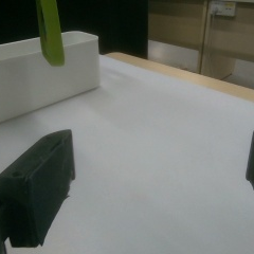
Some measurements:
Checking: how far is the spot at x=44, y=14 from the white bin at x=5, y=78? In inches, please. 6.3
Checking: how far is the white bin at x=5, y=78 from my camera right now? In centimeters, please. 34.8
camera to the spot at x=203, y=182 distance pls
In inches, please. 9.8
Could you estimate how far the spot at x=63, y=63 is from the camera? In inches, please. 9.9
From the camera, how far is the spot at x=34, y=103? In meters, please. 0.392
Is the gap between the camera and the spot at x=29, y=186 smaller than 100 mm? yes
